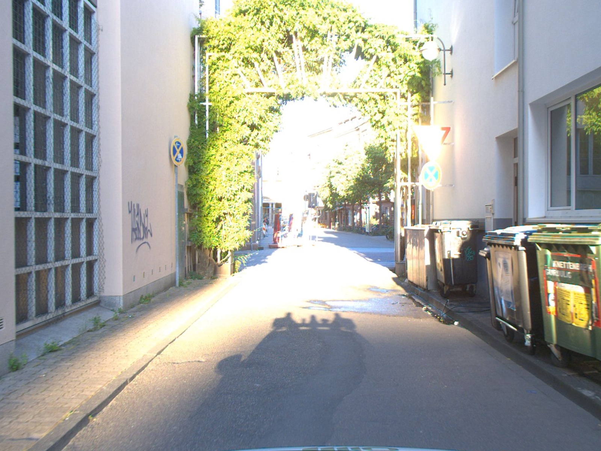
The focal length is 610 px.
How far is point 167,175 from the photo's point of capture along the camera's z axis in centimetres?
1271

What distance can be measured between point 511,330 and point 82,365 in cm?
483

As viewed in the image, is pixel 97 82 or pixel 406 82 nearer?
pixel 97 82

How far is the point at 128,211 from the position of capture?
9.80 metres

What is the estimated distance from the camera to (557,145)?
345 inches

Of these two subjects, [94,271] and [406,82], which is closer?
[94,271]

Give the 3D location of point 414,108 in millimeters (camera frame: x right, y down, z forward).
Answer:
(2982, -2924, 15810)

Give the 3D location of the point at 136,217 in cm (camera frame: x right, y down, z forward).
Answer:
(-274, -13, 1023)

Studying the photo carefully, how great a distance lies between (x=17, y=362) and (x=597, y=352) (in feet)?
17.4

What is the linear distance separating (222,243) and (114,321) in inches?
255

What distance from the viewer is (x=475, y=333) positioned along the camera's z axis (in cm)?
836

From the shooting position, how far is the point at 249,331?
26.9 ft

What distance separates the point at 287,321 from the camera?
356 inches

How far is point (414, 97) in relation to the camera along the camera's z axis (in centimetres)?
1550

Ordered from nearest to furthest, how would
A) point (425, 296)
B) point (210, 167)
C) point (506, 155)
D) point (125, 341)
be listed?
1. point (125, 341)
2. point (506, 155)
3. point (425, 296)
4. point (210, 167)

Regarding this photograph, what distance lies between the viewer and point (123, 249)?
955 cm

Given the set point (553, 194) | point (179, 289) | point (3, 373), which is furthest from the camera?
point (179, 289)

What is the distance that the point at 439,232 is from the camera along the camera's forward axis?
11.5 m

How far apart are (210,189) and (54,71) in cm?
748

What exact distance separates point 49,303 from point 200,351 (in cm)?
213

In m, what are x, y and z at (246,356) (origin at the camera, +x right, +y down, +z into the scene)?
(-0.59, 1.38, 6.76)

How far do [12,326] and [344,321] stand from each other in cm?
496

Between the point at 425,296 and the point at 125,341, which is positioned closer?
the point at 125,341
